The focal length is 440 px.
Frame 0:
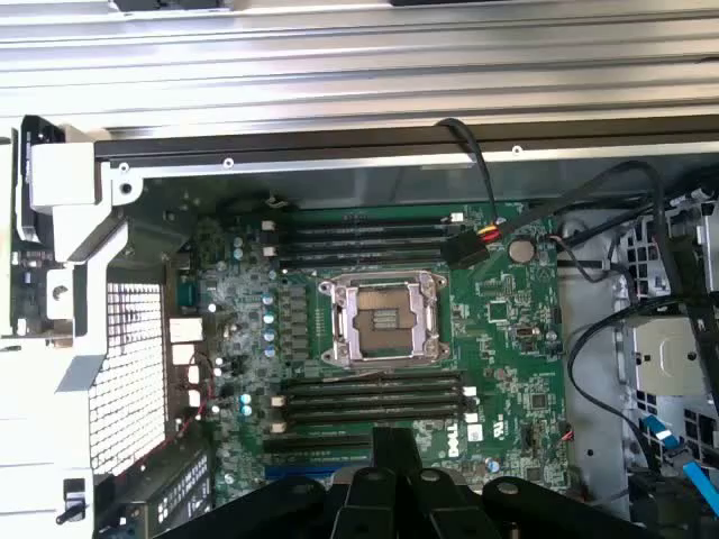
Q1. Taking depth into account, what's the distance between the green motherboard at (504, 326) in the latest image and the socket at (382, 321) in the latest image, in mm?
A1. 100 mm.

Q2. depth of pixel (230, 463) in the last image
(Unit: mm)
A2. 355 mm.

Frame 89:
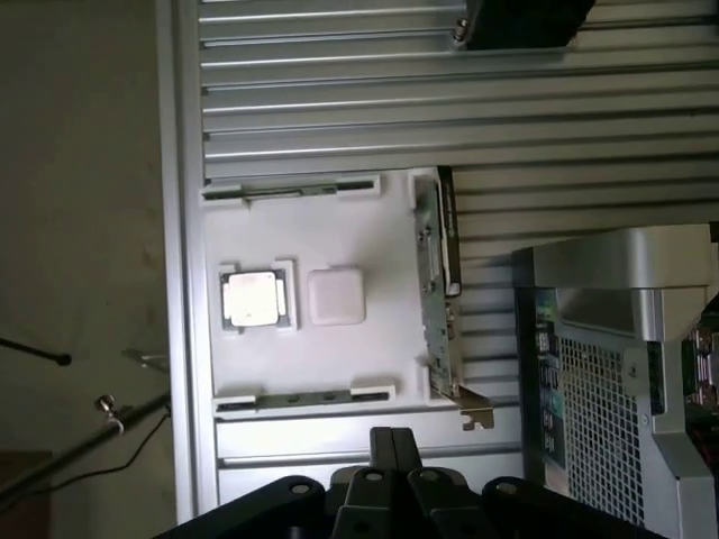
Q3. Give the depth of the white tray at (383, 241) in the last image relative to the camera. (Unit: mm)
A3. 365 mm.

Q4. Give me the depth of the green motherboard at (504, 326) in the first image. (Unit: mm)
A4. 359 mm.

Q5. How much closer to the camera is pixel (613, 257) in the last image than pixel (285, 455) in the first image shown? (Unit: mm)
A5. 133 mm.

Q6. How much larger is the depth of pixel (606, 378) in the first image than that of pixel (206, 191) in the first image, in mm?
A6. 81 mm.

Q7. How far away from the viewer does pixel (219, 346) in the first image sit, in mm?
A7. 358 mm.

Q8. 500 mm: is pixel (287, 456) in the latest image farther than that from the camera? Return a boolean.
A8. False

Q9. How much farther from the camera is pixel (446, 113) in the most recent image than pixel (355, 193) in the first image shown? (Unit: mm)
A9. 52 mm.

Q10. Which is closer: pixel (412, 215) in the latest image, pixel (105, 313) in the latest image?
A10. Pixel (412, 215) in the latest image.

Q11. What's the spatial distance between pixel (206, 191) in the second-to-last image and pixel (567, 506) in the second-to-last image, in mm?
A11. 261 mm.

